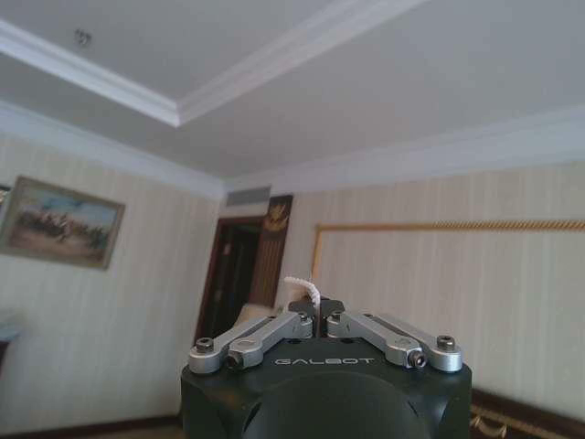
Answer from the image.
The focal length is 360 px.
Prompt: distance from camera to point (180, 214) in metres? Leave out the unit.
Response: 3.66

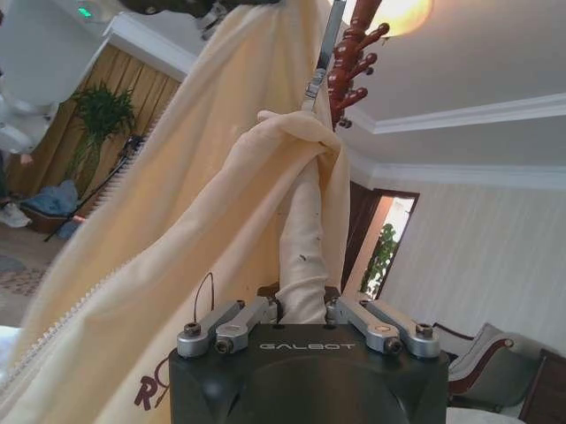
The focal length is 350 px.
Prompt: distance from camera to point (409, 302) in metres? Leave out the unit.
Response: 4.20

